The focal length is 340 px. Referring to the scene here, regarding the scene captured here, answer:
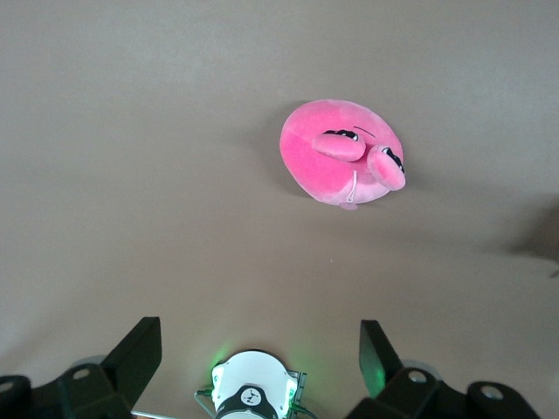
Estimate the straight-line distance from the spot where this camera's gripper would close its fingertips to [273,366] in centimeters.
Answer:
58.4

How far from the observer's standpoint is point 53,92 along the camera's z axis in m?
0.574

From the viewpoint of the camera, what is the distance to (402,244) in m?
0.609

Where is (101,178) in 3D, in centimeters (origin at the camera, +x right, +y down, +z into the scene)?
(-32.9, -6.3, 61.5)

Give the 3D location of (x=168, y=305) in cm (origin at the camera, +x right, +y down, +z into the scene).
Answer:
(-23.2, 18.9, 68.6)

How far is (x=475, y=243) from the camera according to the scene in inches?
23.53

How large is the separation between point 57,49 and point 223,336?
23.58 inches

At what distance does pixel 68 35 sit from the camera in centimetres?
54.5

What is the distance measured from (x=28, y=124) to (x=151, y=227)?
0.911ft

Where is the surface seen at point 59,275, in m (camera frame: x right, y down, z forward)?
(-0.454, 0.127, 0.685)

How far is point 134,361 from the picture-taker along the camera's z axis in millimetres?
124

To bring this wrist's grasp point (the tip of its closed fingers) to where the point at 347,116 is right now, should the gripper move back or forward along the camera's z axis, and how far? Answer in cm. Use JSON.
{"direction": "forward", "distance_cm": 28.2}

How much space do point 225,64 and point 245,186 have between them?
20.2 centimetres

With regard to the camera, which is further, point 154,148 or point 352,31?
point 154,148

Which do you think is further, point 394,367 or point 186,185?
point 186,185

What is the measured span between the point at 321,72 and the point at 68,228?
21.71 inches

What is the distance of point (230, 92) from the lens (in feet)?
1.813

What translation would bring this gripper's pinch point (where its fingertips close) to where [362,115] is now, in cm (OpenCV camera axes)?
(12.0, -19.5, 29.5)

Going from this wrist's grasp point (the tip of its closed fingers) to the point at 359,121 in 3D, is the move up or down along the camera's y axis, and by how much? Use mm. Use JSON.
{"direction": "up", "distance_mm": 183}

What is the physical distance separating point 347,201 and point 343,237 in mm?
146

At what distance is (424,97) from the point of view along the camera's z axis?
53.2 cm

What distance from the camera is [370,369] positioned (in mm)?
132

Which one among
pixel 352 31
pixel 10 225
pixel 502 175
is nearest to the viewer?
pixel 352 31

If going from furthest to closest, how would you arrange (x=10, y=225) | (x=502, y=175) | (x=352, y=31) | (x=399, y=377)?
(x=10, y=225), (x=502, y=175), (x=352, y=31), (x=399, y=377)

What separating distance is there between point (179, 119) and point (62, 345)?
0.573 metres

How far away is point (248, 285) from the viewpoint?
2.156 ft

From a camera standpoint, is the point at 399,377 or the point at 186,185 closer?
the point at 399,377
